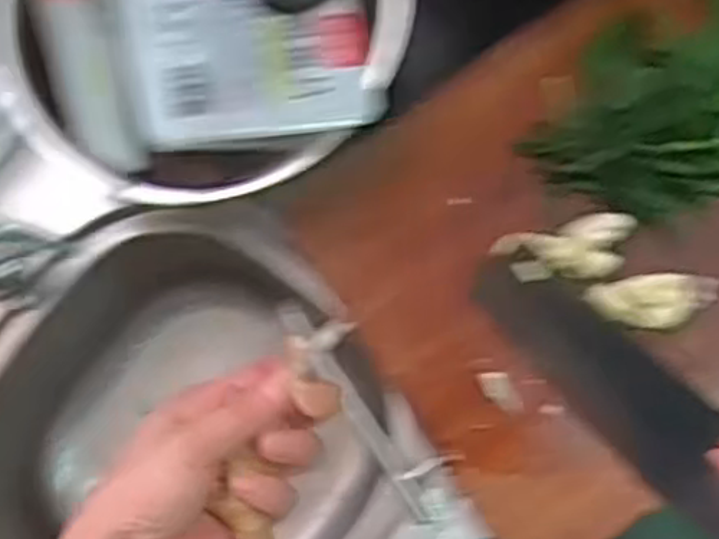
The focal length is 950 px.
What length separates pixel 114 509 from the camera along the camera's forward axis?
398mm

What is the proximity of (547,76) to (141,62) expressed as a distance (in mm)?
242

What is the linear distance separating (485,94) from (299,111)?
0.447 feet

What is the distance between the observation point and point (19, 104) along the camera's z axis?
1.826 feet

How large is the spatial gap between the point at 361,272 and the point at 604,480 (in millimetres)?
183

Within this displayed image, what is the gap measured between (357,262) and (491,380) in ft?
0.343

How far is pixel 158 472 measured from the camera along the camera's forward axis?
0.405m

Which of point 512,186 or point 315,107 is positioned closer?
point 315,107

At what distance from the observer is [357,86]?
0.535 m

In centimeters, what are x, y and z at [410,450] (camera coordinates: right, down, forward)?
(3.2, 11.6, 60.8)

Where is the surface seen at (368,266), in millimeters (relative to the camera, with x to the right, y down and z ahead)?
(5, -1, 571)

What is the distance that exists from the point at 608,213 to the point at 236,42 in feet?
0.741

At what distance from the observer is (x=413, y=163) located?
58.9 centimetres

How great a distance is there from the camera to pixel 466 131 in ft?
1.958

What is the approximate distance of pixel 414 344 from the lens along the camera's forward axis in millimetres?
566

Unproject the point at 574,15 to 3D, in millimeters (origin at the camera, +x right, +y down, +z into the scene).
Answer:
(130, -154, 625)

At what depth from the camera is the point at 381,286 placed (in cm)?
57.1

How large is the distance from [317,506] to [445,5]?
37.5 centimetres

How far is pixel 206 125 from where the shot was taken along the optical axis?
52.1cm
